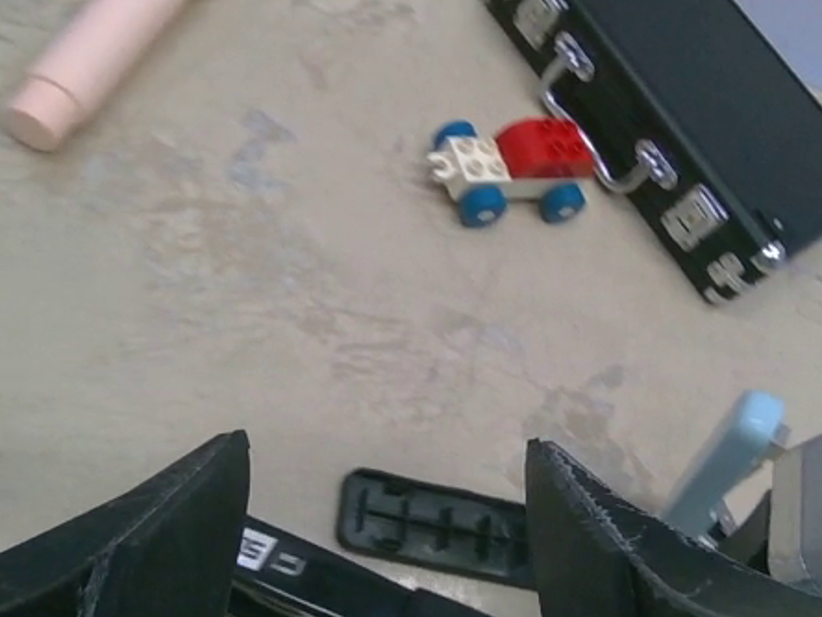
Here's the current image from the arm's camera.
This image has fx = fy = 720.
State the lateral offset of the red toy block car at <539, 149> with respect to the gripper tips. Tell me briefly. Answer: About 3 in right, I think.
